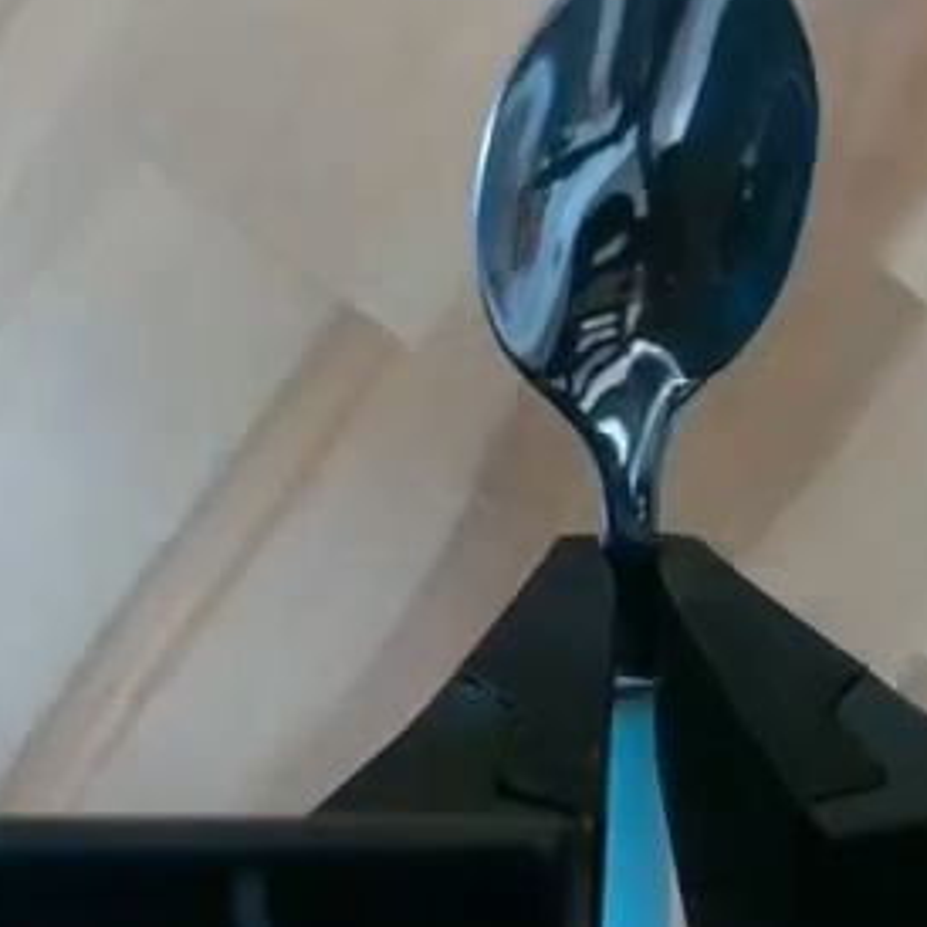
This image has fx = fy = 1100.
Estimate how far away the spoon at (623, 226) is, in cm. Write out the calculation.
Actual size ≈ 3.0 cm
Endpoints: (482, 162), (774, 296)
Size in the image = √((774 − 482)² + (296 − 162)²) = 321 px
Distance = focal length × actual size / size in the image = 1100 × 3.0 / 321 = 10.3 cm
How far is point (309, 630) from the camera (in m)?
0.149
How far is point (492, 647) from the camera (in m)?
0.079
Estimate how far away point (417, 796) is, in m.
0.058
